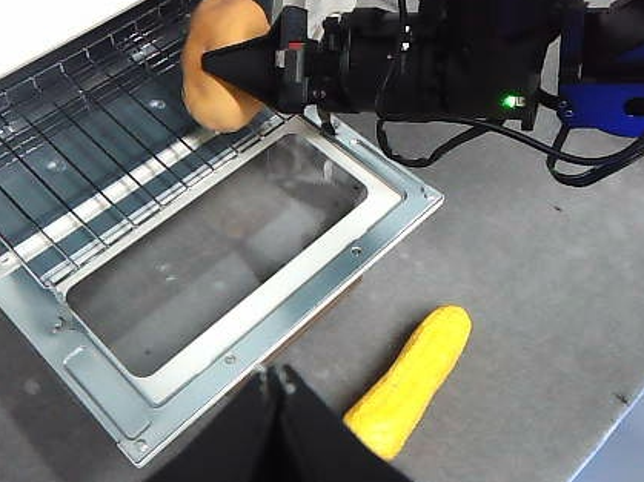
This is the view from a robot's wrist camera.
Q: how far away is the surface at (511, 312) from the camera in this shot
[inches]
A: 21.2
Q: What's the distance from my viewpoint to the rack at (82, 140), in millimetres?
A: 546
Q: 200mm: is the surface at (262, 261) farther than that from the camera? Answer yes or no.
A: yes
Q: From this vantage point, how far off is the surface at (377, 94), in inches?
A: 16.8
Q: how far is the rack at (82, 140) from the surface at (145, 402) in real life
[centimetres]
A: 23.3
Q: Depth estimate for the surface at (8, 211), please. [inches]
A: 19.4
